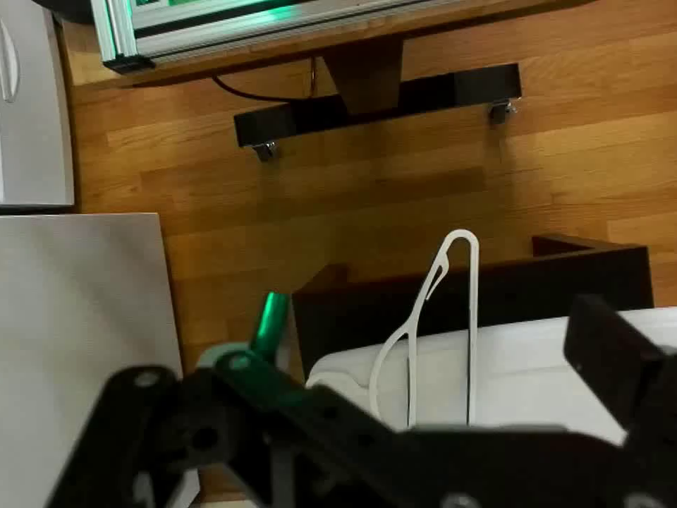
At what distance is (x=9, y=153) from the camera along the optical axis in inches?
43.07

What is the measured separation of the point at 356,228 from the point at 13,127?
31.44 inches

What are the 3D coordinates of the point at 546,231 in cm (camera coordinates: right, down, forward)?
(48.1, -5.3, 120.8)

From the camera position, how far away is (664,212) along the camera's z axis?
1174mm

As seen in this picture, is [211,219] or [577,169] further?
[211,219]

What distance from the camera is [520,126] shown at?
3.931 feet

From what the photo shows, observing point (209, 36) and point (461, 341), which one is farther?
point (461, 341)

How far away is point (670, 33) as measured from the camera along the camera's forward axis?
1.15 meters

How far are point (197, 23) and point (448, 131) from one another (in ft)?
2.57

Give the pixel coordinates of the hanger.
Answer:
(413, 325)

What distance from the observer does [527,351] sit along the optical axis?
26.01 inches

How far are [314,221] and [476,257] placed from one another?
27.14 inches

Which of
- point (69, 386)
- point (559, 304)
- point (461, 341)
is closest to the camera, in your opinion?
point (461, 341)

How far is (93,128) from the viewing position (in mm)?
1351

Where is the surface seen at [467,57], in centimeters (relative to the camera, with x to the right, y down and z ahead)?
(29.5, -45.1, 119.7)

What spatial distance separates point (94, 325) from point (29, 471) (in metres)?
0.29

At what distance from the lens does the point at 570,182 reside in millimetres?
1193

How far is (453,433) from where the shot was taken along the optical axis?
97mm
